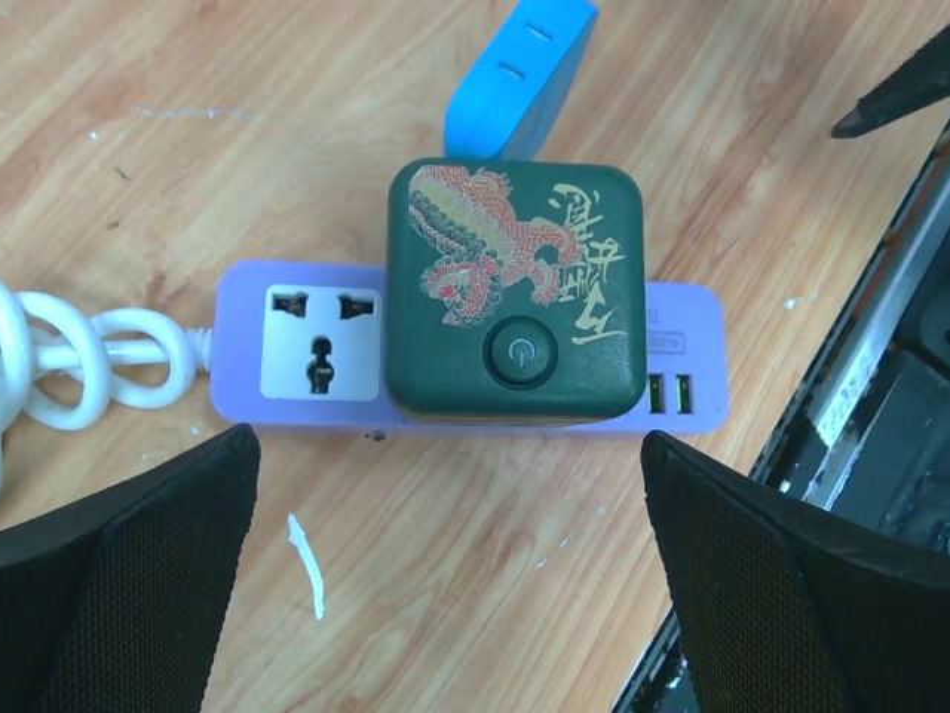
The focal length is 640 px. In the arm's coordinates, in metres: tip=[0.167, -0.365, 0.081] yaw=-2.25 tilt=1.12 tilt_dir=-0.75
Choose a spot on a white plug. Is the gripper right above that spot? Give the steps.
White plug: at (322, 320)
Going straight down, the gripper lands at: (447, 442)
Gap right in the image ≈ -0.034 m
Gap up in the image ≈ 0.038 m
Image right, in the arm's axes = (cos(yaw), sin(yaw)) = (cos(-2.25), sin(-2.25)) = (-0.628, -0.778)
Image up, in the arm's axes = (-sin(yaw), cos(yaw)) = (0.778, -0.628)
Move = gap right * image right + gap up * image up = -0.034 * (-0.628, -0.778) + 0.038 * (0.778, -0.628) = (0.051, 0.003) m
New position = tip + move = (0.167, -0.365) + (0.051, 0.003) = (0.218, -0.362) m
Distance to move = sqrt(0.051^2 + 0.003^2) = 0.051 m
Lined up (within 0.02 m)? 0.051 >= 0.02, so no
